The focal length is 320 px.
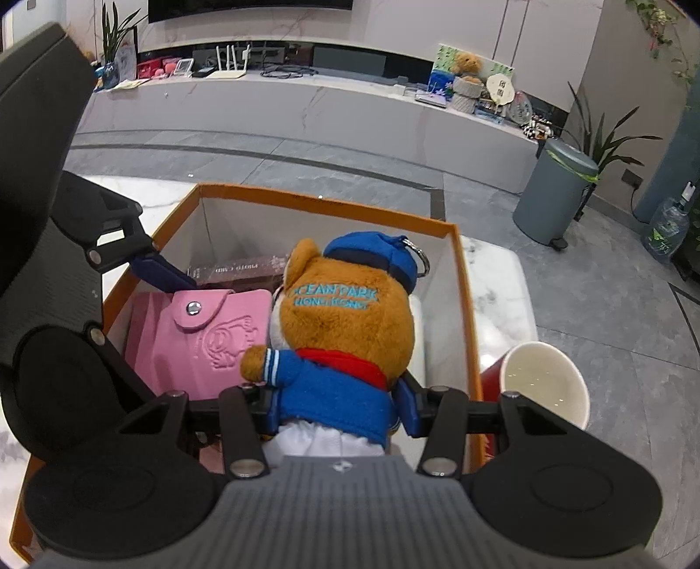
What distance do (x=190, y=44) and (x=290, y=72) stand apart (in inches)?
27.38

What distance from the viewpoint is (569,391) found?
18.4cm

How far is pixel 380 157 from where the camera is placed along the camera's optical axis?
143.6cm

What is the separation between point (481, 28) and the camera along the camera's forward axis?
3.452ft

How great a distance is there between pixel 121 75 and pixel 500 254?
2382 mm

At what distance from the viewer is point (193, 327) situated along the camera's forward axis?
160 millimetres

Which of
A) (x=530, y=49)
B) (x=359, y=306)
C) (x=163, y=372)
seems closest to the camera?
(x=359, y=306)

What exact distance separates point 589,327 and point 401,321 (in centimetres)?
112.2

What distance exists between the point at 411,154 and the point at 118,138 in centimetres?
169.1

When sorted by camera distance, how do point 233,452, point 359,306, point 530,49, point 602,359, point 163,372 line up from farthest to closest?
point 530,49 → point 602,359 → point 163,372 → point 359,306 → point 233,452

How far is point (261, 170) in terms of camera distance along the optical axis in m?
1.240

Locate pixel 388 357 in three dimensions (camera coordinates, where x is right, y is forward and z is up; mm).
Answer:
(14, 107, -23)

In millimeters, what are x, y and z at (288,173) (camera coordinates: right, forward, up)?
(-230, 1240, 462)

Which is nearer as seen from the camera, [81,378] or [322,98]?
[81,378]

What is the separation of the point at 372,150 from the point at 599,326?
1224 mm

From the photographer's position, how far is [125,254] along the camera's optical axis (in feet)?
0.445

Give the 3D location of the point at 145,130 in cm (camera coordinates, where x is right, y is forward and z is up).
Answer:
(-121.8, 152.6, 95.6)

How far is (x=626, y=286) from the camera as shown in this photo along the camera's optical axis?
1071 millimetres

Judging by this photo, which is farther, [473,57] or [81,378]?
[473,57]

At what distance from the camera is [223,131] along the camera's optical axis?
148.6 centimetres

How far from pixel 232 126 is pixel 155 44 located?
92.3 cm

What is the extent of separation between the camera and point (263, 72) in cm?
137.3

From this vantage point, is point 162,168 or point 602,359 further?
point 162,168
